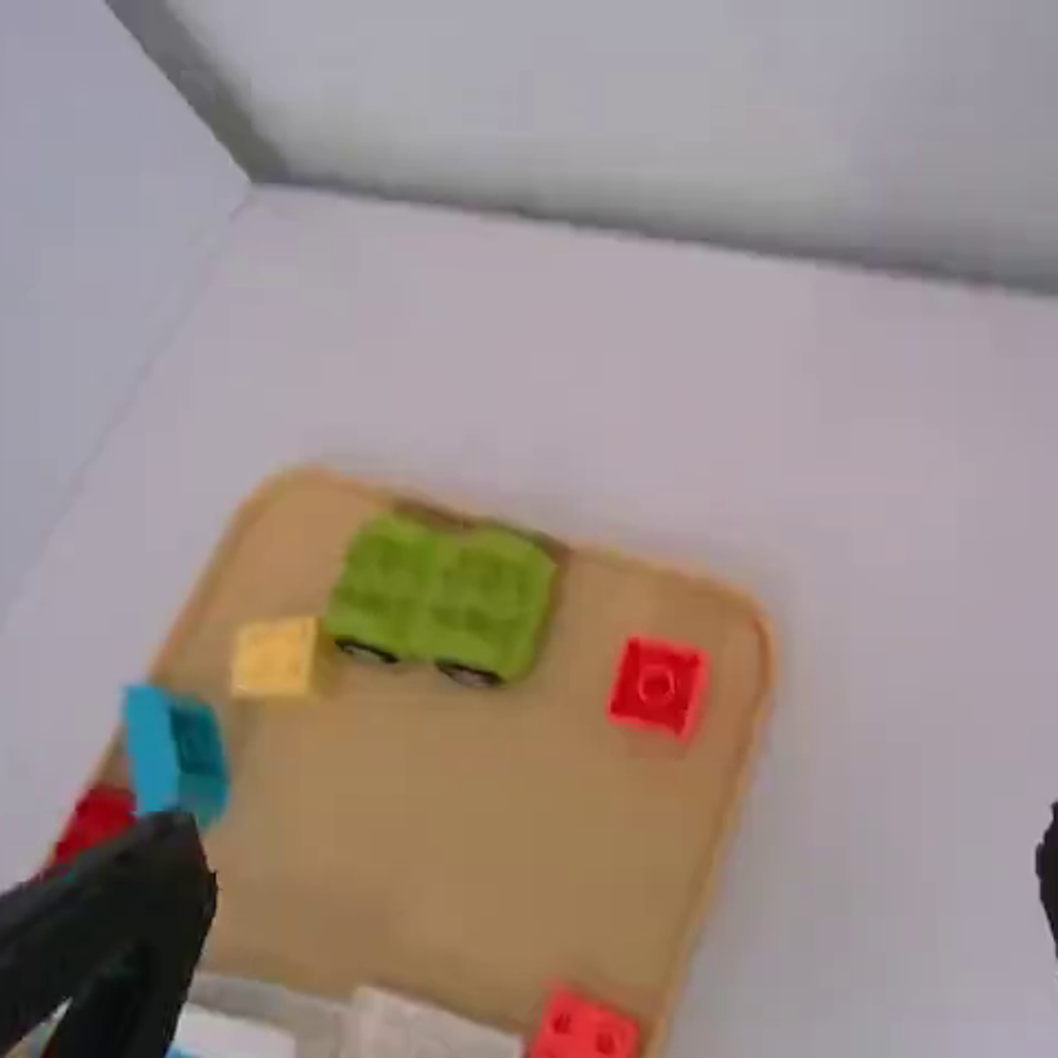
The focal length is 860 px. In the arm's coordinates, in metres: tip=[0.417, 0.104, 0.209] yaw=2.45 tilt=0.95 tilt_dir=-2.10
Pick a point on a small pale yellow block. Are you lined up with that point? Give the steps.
Small pale yellow block: pixel (278, 657)
Going straight down, the gripper lands at: (781, 938)
Gap right in the image ≈ -0.203 m
Gap up in the image ≈ 0.112 m
Image right, in the arm's axes = (cos(yaw), sin(yaw)) = (cos(2.45), sin(2.45)) = (-0.770, 0.638)
Image up, in the arm's axes = (-sin(yaw), cos(yaw)) = (-0.638, -0.770)
Move = gap right * image right + gap up * image up = -0.203 * (-0.770, 0.638) + 0.112 * (-0.638, -0.770) = (0.085, -0.216) m
New position = tip + move = (0.417, 0.104) + (0.085, -0.216) = (0.502, -0.112) m
Distance to move = sqrt(0.085^2 + (-0.216)^2) = 0.232 m
Lined up (within 0.02 m)? 0.232 >= 0.02, so no
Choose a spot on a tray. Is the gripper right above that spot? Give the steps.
Tray: pixel (497, 818)
Going straight down, the gripper lands at: (781, 938)
Gap right in the image ≈ -0.107 m
Gap up in the image ≈ 0.045 m
Image right, in the arm's axes = (cos(yaw), sin(yaw)) = (cos(2.45), sin(2.45)) = (-0.770, 0.638)
Image up, in the arm's axes = (-sin(yaw), cos(yaw)) = (-0.638, -0.770)
Move = gap right * image right + gap up * image up = -0.107 * (-0.770, 0.638) + 0.045 * (-0.638, -0.770) = (0.054, -0.103) m
New position = tip + move = (0.417, 0.104) + (0.054, -0.103) = (0.471, 0.001) m
Distance to move = sqrt(0.054^2 + (-0.103)^2) = 0.116 m
Lined up (within 0.02 m)? 0.116 >= 0.02, so no
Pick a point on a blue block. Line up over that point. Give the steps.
Blue block: pixel (175, 752)
Going straight down, the gripper lands at: (781, 938)
Gap right in the image ≈ -0.240 m
Gap up in the image ≈ 0.072 m
Image right, in the arm's axes = (cos(yaw), sin(yaw)) = (cos(2.45), sin(2.45)) = (-0.770, 0.638)
Image up, in the arm's axes = (-sin(yaw), cos(yaw)) = (-0.638, -0.770)
Move = gap right * image right + gap up * image up = -0.240 * (-0.770, 0.638) + 0.072 * (-0.638, -0.770) = (0.139, -0.209) m
New position = tip + move = (0.417, 0.104) + (0.139, -0.209) = (0.556, -0.105) m
Distance to move = sqrt(0.139^2 + (-0.209)^2) = 0.251 m
Lined up to begin with (within 0.02 m)? 0.251 >= 0.02, so no
